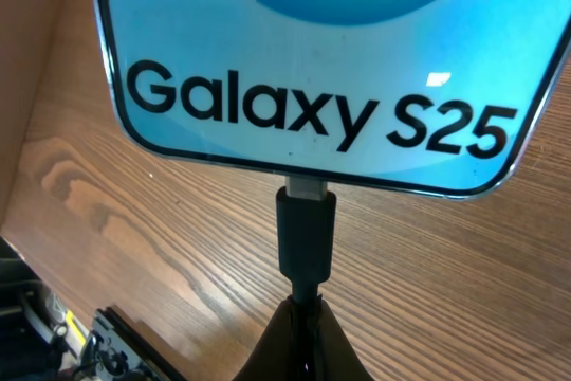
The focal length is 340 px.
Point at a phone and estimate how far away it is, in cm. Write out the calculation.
Position in the image: (369, 93)
Edge pixels: (113, 99), (548, 99)
Size in pixels = 548 − 113 = 435 px
Physical size ≈ 7.0 cm
Distance = focal length × physical size ÷ size in pixels = 340 × 7.0 ÷ 435 = 5.5 cm
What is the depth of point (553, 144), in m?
0.250
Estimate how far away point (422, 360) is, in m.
0.280
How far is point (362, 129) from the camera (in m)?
0.054
